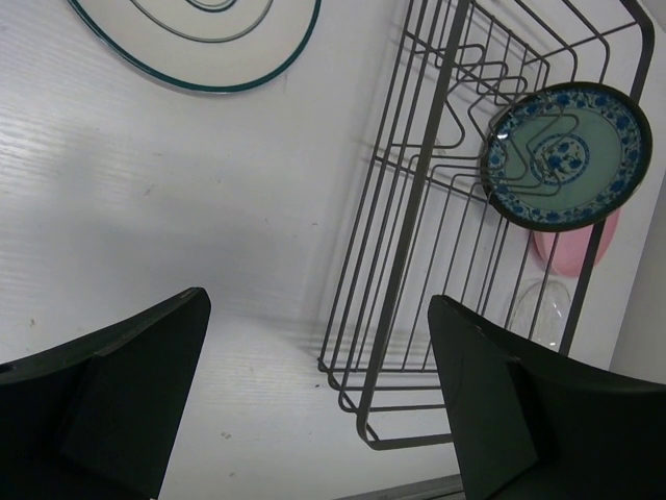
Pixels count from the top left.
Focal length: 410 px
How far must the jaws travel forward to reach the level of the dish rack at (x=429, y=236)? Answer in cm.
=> 20.5 cm
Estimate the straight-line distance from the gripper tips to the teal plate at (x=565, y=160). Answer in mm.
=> 364 mm
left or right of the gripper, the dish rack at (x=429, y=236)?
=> right
